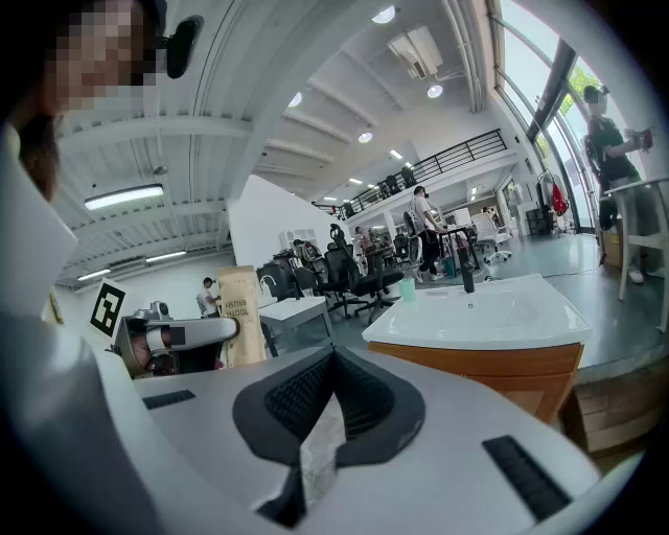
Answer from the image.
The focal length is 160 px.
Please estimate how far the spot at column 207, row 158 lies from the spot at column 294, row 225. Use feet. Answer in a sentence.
A string stretched from the spot at column 207, row 158 to the spot at column 294, row 225 would measure 8 ft.
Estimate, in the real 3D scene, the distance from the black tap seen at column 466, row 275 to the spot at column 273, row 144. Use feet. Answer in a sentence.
The Euclidean distance from the black tap seen at column 466, row 275 to the spot at column 273, row 144 measures 22 ft.
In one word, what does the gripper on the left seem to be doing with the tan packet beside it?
Grasping
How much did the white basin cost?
The photo can't tell us what the basin cost.
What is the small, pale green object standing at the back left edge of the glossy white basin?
It looks like a cup.
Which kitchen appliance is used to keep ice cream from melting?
A freezer
